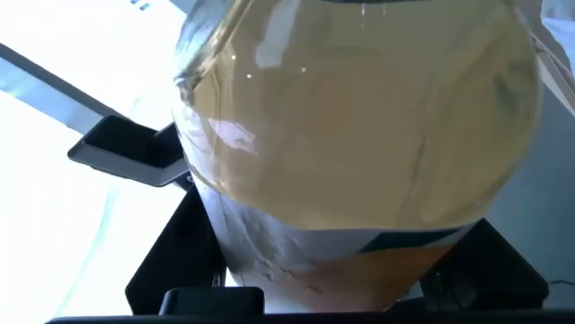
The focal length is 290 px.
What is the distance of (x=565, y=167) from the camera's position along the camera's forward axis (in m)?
1.15

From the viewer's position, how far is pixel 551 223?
107.7cm

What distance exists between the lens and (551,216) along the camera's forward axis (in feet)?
3.57

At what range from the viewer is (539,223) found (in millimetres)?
1105

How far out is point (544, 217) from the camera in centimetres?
110.3

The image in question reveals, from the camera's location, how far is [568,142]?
120.9cm
